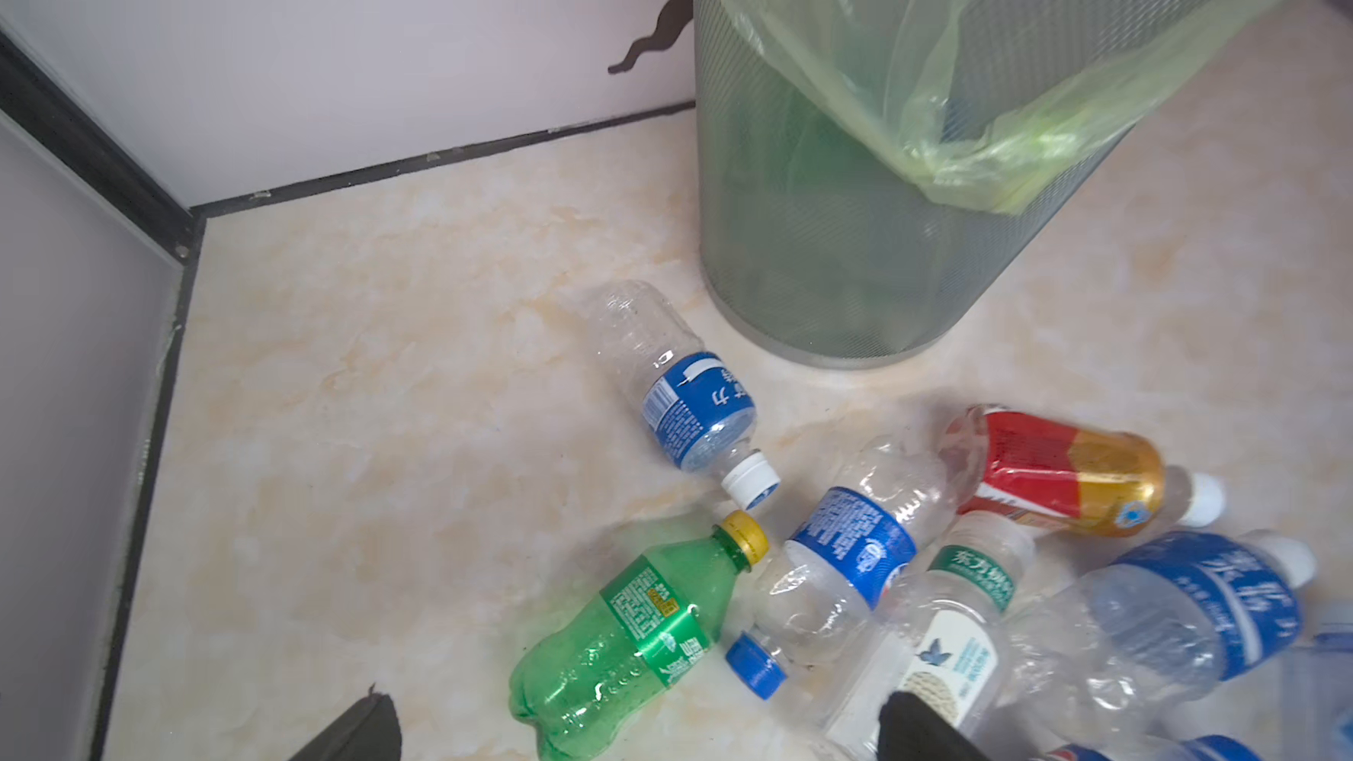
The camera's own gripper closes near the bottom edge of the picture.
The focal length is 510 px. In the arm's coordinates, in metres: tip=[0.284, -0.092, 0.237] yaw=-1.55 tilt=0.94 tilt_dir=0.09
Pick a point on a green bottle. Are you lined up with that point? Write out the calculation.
Green bottle: pixel (628, 634)
Where the gripper would land, going straight down: (666, 717)
Error right in the picture ≈ -0.016 m
Error up in the picture ≈ 0.036 m
Picture right, in the arm's axes = (cos(yaw), sin(yaw)) = (cos(-1.55), sin(-1.55)) = (0.021, -1.000)
Picture up, in the arm's axes = (-sin(yaw), cos(yaw)) = (1.000, 0.021)
Move = error right × picture right + error up × picture up = -0.016 × (0.021, -1.000) + 0.036 × (1.000, 0.021) = (0.036, 0.017) m
Goal = tip + move = (0.284, -0.092) + (0.036, 0.017) = (0.320, -0.075) m
Length of the move = √(0.036² + 0.017²) = 0.040 m
Lined up (within 0.02 m)? 0.040 ≥ 0.02, so no
